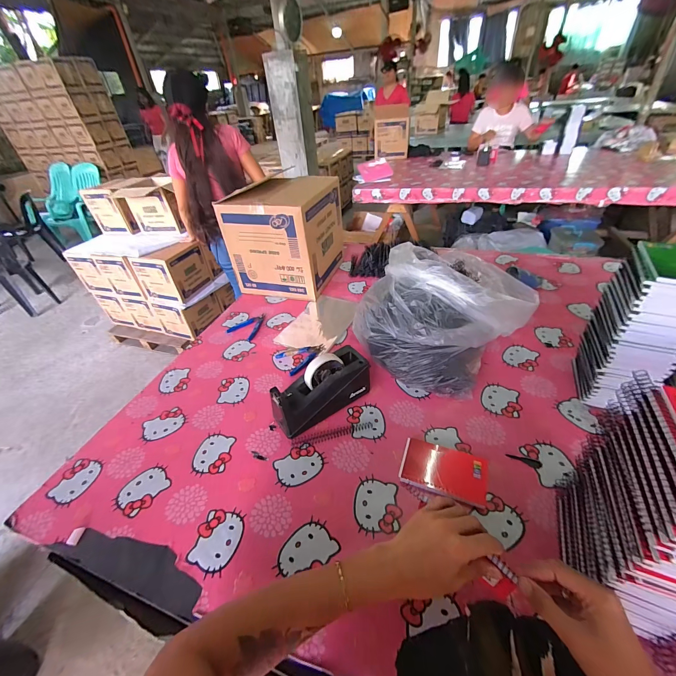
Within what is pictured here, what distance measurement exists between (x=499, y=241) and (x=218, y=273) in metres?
2.039

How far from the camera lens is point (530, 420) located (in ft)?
1.942

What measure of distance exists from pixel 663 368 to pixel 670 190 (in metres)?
1.883

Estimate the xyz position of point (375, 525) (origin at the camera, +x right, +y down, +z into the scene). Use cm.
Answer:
(5.7, 29.0, 47.1)

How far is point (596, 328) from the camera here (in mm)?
587

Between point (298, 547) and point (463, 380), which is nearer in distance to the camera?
point (298, 547)

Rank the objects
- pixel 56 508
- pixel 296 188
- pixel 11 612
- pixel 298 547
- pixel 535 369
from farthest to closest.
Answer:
pixel 11 612, pixel 296 188, pixel 535 369, pixel 56 508, pixel 298 547

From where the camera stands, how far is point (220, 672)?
28.5 cm

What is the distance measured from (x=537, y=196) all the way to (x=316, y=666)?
2.211 m

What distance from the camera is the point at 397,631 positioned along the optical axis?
0.379m

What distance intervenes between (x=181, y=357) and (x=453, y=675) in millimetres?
821

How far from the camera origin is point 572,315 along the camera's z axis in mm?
826

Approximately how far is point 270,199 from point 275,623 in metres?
0.875

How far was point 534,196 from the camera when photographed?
1788 mm

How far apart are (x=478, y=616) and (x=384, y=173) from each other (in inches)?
91.64

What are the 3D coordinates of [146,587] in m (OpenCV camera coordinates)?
(-0.274, 0.356, 0.436)

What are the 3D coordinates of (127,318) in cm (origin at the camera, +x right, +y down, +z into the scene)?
(-166.0, -15.1, 240.1)

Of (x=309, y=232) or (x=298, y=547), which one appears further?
(x=309, y=232)

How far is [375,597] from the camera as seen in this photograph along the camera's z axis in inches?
12.95

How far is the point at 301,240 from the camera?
854 mm

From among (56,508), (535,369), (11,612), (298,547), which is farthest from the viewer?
(11,612)

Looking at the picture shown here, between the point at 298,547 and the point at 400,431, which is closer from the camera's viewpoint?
the point at 298,547

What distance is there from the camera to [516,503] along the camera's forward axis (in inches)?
19.01
